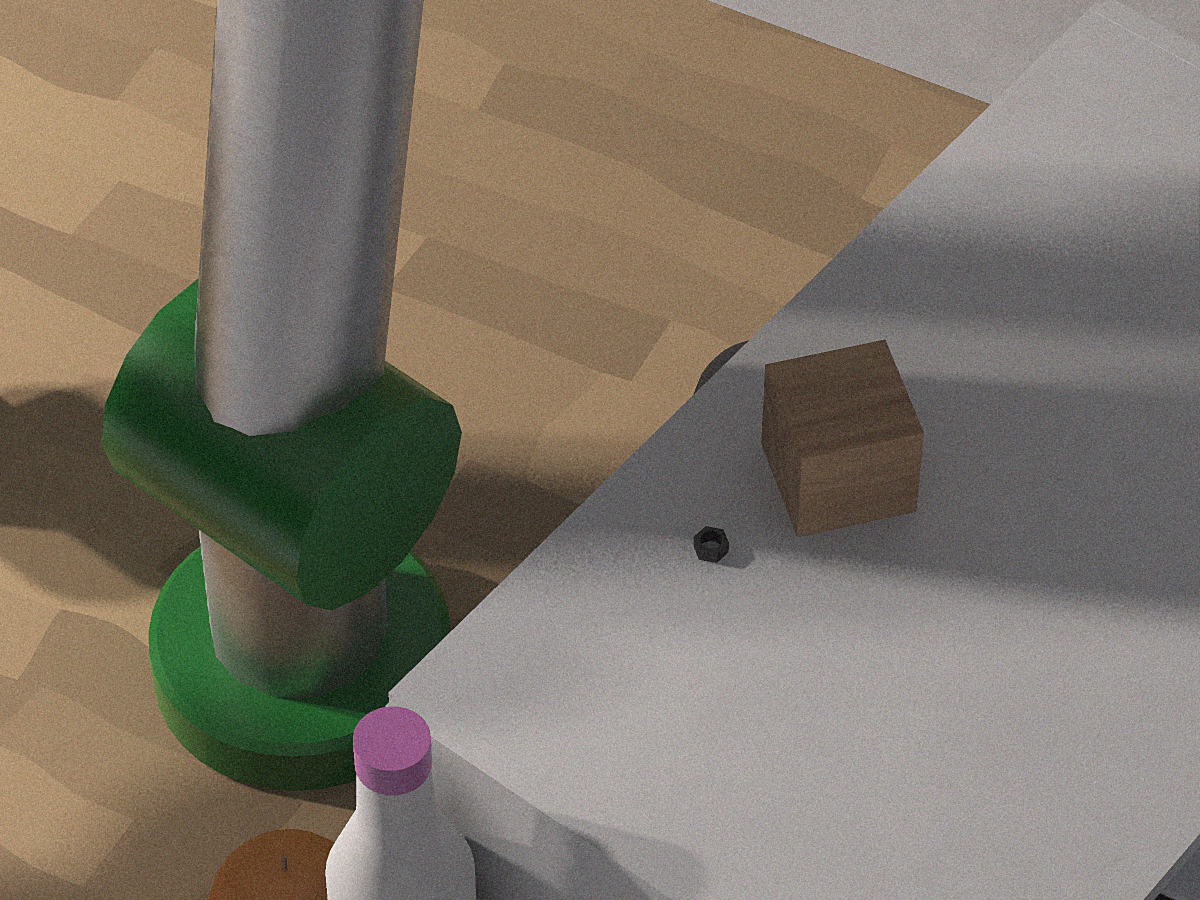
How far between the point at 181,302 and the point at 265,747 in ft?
0.699

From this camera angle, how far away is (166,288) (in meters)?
2.054

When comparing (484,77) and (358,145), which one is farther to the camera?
(484,77)

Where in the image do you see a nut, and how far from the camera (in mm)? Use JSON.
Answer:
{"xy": [711, 552], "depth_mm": 1711}

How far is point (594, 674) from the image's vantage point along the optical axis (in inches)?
66.18

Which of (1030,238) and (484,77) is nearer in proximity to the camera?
(1030,238)

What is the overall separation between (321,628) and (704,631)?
0.207 m

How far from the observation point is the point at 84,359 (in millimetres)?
2025

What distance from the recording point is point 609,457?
198.8 cm

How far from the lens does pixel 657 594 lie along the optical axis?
1.706 metres

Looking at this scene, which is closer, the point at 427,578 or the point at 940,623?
the point at 940,623

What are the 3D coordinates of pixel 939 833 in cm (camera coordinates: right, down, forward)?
(13.3, 15.0, 163.4)

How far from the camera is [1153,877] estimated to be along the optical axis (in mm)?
1621

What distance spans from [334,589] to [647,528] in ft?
0.454

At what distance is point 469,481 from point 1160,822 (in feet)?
1.514

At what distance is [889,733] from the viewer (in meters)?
1.663

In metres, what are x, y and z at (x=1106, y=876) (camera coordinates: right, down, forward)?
(0.196, 0.165, 1.621)

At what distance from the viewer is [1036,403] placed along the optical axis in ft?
5.806
